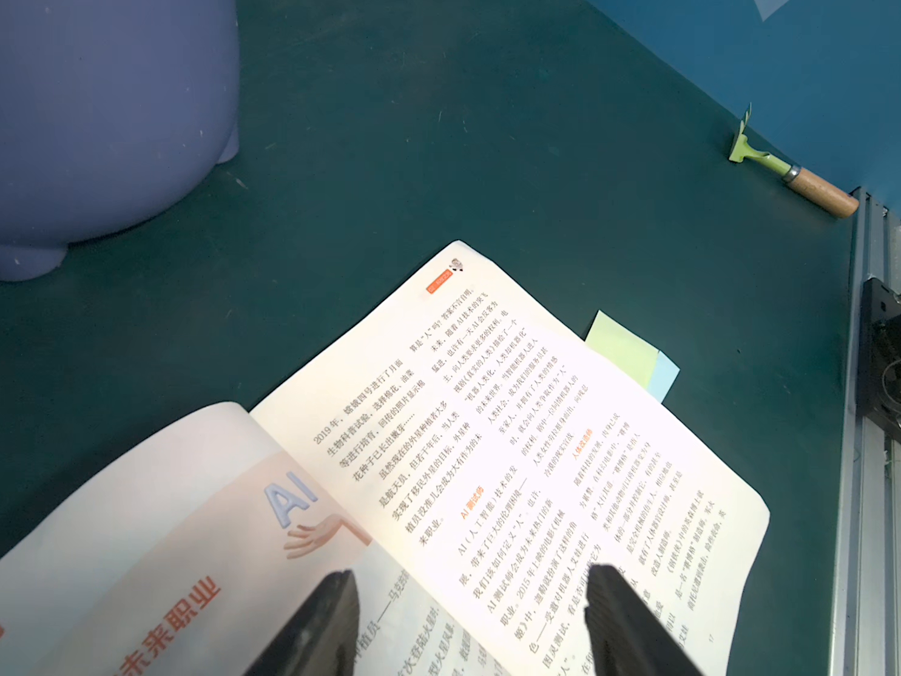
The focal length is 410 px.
How far do the fingertips need to slide left or right to match up with the light blue sticky note at <665, 374>? (in centimeters) Answer in a sentence.
Answer: I need to move sideways to line up with the light blue sticky note at <665, 374>, and the move is 12.9 centimeters to the right.
What is the forward (approach-axis) distance from the jaw tips to the light blue sticky note at <665, 374>? (in centimeters) Answer in a sentence.
Answer: Along the gripper's pointing direction, the light blue sticky note at <665, 374> lies ahead of the fingertips by 17.2 centimeters.
